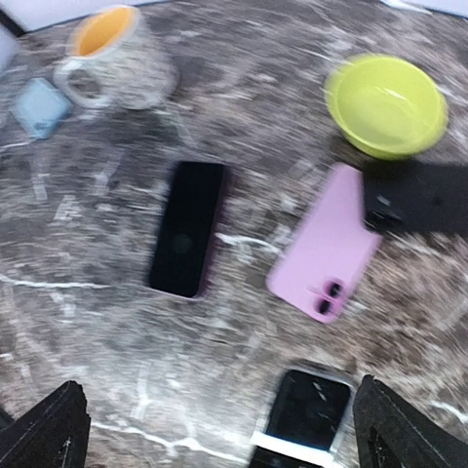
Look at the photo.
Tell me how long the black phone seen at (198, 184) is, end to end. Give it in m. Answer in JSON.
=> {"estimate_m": 0.144}
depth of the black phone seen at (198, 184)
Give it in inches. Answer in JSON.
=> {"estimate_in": 14.0}
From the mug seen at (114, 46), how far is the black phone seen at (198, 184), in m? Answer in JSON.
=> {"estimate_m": 0.178}
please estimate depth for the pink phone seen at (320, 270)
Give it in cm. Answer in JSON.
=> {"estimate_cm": 29.7}
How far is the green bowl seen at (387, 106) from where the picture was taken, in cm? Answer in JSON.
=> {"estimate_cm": 30.6}
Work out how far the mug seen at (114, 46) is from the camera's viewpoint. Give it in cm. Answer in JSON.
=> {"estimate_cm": 30.4}
